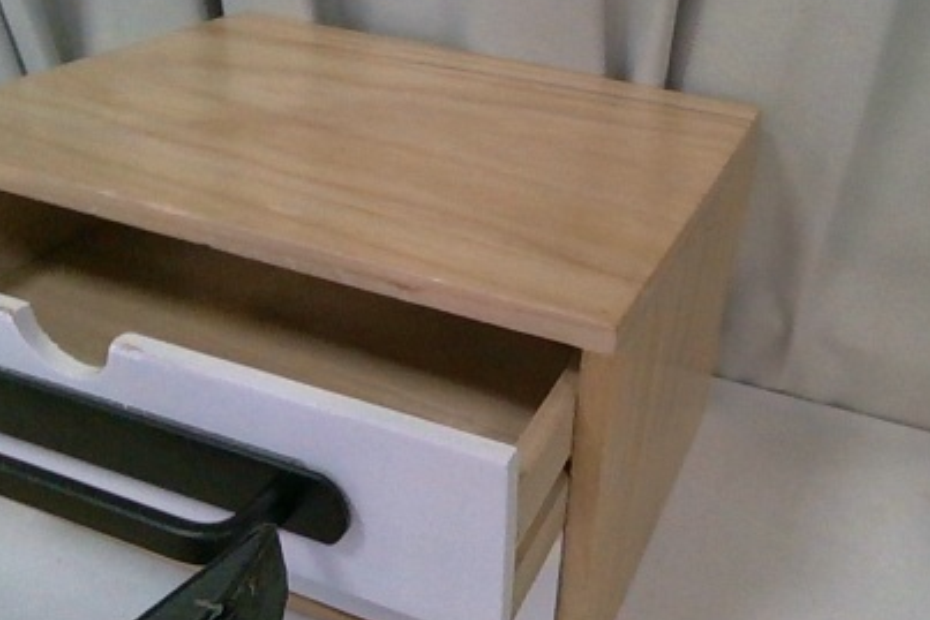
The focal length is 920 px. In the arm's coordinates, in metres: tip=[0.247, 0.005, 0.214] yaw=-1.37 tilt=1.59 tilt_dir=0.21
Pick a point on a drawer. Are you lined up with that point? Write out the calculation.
Drawer: pixel (462, 492)
Spot straight below the gripper: below the image
Offset right in the image ~ -0.035 m
Offset up in the image ~ 0.139 m
Image right, in the arm's axes = (cos(yaw), sin(yaw)) = (cos(-1.37), sin(-1.37)) = (0.199, -0.980)
Image up, in the arm's axes = (-sin(yaw), cos(yaw)) = (0.980, 0.199)
Move = offset right * image right + offset up * image up = -0.035 * (0.199, -0.980) + 0.139 * (0.980, 0.199) = (0.129, 0.062) m
Target = tip + move = (0.247, 0.005) + (0.129, 0.062) = (0.376, 0.067) m
Distance to move = sqrt(0.129**2 + 0.062**2) = 0.143 m
Lined up (within 0.02 m)? 0.143 >= 0.02, so no
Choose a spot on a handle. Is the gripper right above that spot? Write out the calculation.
Handle: pixel (261, 487)
Spot straight below the gripper: below the image
Offset right in the image ~ -0.101 m
Offset up in the image ~ 0.155 m
Image right, in the arm's axes = (cos(yaw), sin(yaw)) = (cos(-1.37), sin(-1.37)) = (0.199, -0.980)
Image up, in the arm's axes = (-sin(yaw), cos(yaw)) = (0.980, 0.199)
Move = offset right * image right + offset up * image up = -0.101 * (0.199, -0.980) + 0.155 * (0.980, 0.199) = (0.132, 0.130) m
Target = tip + move = (0.247, 0.005) + (0.132, 0.130) = (0.379, 0.135) m
Distance to move = sqrt(0.132**2 + 0.130**2) = 0.185 m
Lined up (within 0.02 m)? 0.185 >= 0.02, so no
